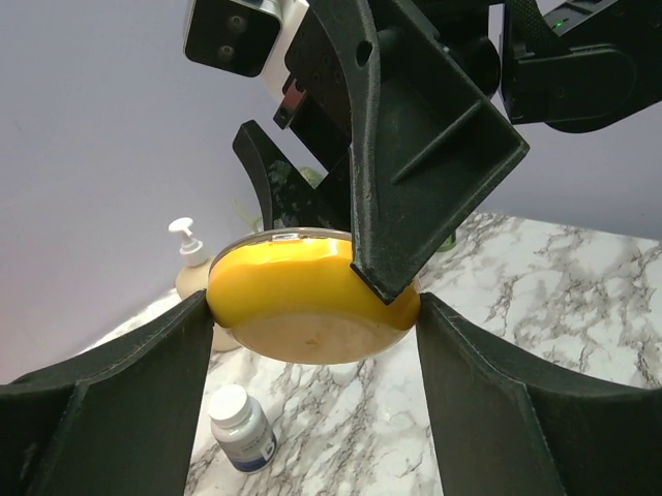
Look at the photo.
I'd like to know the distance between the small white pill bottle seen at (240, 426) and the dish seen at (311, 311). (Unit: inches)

12.1 in

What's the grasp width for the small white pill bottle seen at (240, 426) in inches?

1.9 in

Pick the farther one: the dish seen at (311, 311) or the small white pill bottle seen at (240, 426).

The small white pill bottle

